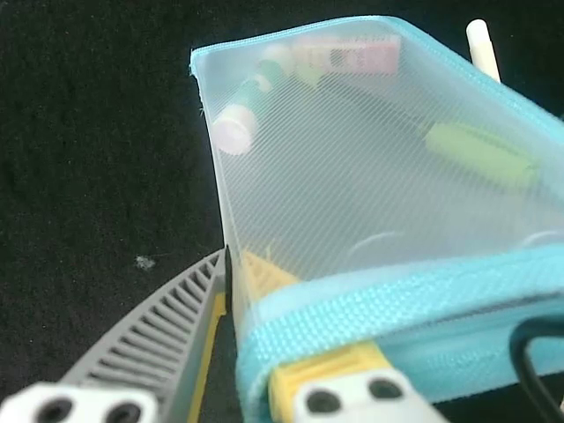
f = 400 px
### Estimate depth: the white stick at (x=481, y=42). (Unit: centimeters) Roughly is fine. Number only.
31

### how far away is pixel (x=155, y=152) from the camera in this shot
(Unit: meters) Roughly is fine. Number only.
0.33

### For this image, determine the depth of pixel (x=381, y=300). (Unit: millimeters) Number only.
92

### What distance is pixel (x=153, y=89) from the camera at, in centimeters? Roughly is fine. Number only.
33

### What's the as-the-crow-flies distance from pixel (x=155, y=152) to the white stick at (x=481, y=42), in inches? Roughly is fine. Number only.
11

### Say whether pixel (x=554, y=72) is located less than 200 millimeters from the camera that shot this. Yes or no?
No

